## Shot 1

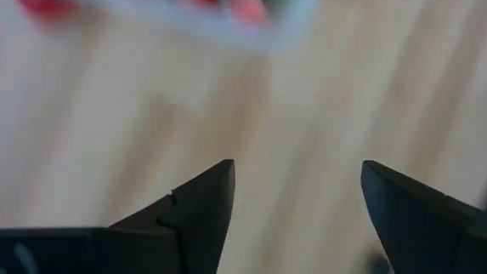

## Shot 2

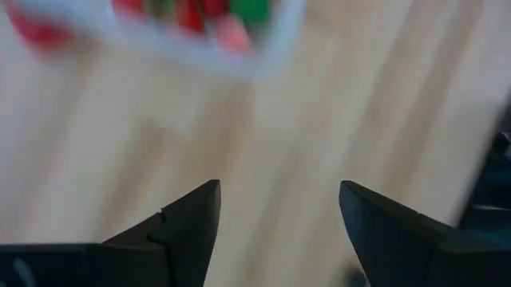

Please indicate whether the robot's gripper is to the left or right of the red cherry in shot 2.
Right
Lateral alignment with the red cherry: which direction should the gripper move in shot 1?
Left
